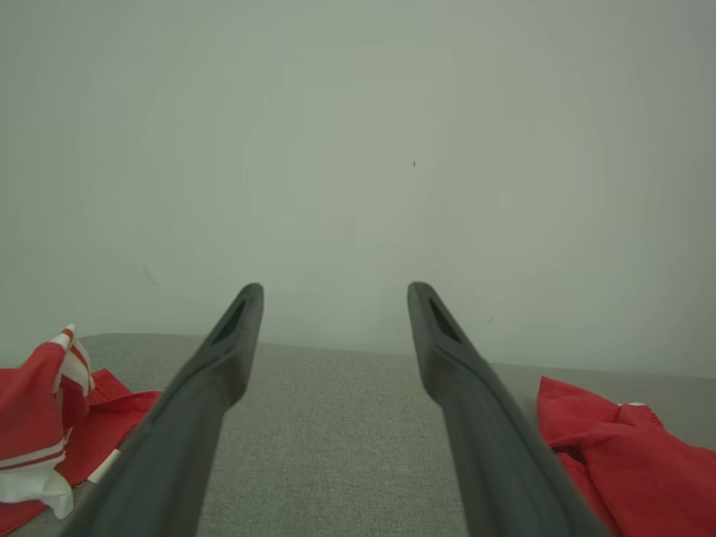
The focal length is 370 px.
(1) Which is at a greater distance from the camera, the point at (465, 198) or the garment at (644, 469)?
Solution: The point at (465, 198).
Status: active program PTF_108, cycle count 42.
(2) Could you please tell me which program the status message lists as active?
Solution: The active program is PTF_108.
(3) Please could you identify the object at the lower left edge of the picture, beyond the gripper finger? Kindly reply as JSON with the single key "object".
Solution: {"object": "red and white fabric item"}
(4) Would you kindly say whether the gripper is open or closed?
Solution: It is open.
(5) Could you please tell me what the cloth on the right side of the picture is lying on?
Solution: The cloth on the right is lying on a grey, flat surface.
